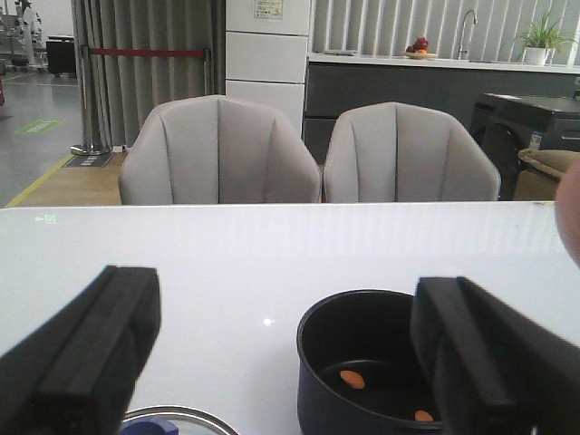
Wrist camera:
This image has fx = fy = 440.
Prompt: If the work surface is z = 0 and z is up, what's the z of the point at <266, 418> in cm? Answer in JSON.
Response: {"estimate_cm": 0.0}

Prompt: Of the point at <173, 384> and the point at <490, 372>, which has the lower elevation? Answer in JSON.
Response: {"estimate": "point at <173, 384>"}

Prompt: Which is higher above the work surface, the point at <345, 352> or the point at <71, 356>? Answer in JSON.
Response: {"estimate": "point at <71, 356>"}

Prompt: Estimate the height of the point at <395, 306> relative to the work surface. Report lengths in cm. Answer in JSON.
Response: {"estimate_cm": 7.9}

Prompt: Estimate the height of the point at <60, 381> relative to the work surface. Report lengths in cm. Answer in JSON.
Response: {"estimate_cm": 28.0}

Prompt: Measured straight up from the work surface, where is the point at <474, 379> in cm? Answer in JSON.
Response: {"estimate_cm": 27.9}

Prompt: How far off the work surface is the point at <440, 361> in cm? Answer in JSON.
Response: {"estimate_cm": 27.2}

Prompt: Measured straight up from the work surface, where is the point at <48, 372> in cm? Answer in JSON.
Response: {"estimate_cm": 28.0}

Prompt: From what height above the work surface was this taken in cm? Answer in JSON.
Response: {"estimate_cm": 33.5}

